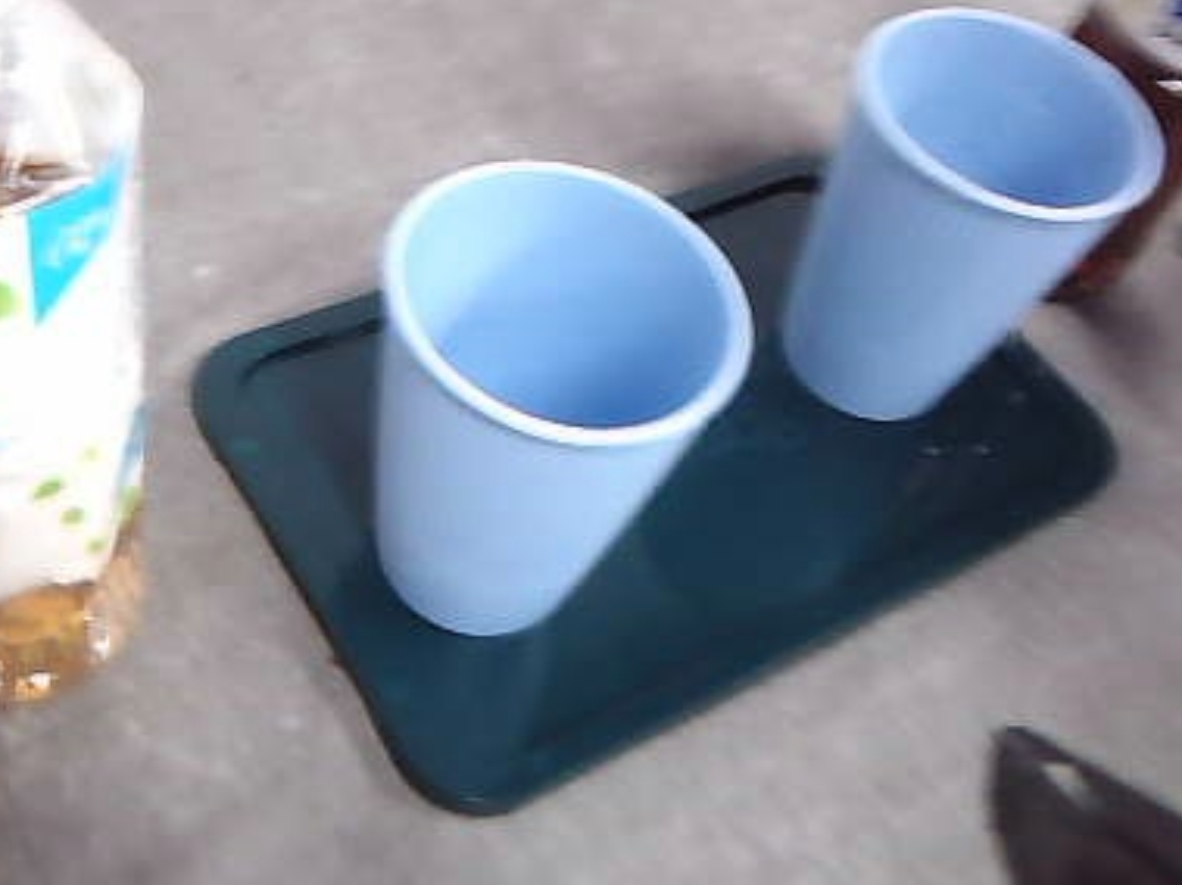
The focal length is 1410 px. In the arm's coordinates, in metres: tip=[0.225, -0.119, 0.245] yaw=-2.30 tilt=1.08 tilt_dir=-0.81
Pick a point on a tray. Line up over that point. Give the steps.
Tray: pixel (896, 534)
Where the gripper would land: below the image
Offset right in the image ≈ 0.159 m
Offset up in the image ≈ 0.204 m
Image right, in the arm's axes = (cos(yaw), sin(yaw)) = (cos(-2.30), sin(-2.30)) = (-0.666, -0.746)
Image up, in the arm's axes = (-sin(yaw), cos(yaw)) = (0.746, -0.666)
Move = offset right × image right + offset up × image up = 0.159 × (-0.666, -0.746) + 0.204 × (0.746, -0.666) = (0.046, -0.254) m
New position = tip + move = (0.225, -0.119) + (0.046, -0.254) = (0.271, -0.373) m
Length of the move = √(0.046² + (-0.254)²) = 0.258 m
Lined up before the move (within 0.02 m)? 0.258 ≥ 0.02, so no
